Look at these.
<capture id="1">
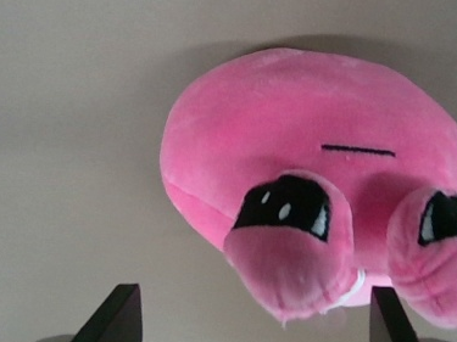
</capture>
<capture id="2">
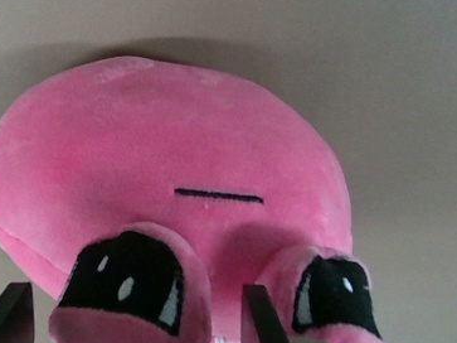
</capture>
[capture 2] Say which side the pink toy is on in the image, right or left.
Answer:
Left
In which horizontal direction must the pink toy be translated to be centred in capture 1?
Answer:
Left
